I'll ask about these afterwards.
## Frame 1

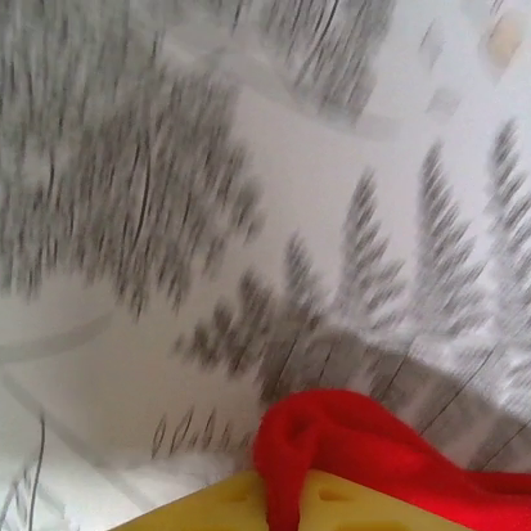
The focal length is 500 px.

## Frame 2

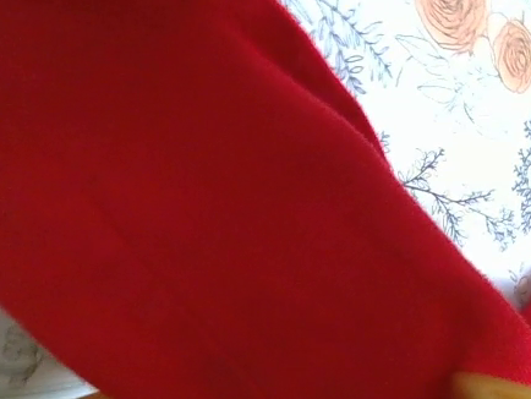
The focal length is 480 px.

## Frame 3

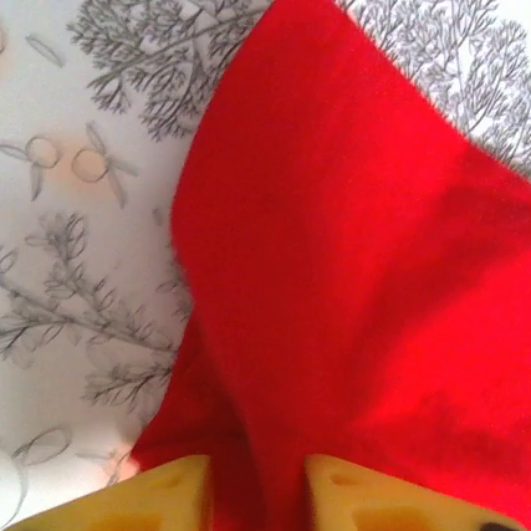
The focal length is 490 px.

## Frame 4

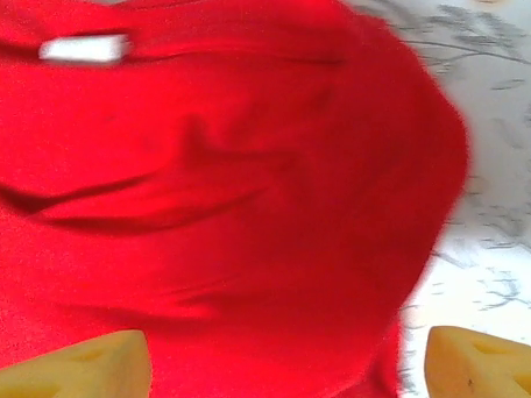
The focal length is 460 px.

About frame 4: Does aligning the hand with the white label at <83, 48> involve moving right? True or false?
false

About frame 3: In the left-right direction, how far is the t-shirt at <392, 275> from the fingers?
right: 1.3 in

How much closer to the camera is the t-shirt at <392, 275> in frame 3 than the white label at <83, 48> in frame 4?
1.2 in

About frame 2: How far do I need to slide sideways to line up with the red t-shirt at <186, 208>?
left: 0.9 in

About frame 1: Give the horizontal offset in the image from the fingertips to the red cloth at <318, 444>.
right: 0.3 in

